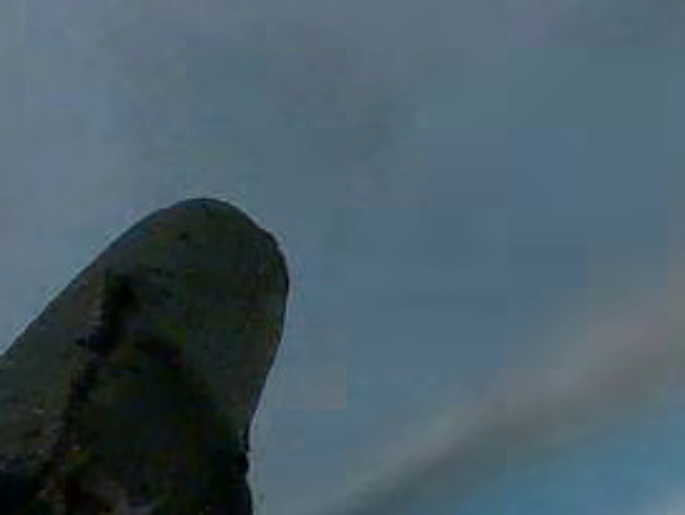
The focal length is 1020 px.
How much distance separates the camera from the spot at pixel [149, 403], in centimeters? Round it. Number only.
7
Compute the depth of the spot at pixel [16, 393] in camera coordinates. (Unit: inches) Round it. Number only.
3
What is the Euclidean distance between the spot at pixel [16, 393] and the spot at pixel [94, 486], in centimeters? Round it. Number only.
1
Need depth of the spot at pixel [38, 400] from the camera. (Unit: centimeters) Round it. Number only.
7
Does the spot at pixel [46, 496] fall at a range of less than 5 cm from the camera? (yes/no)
No
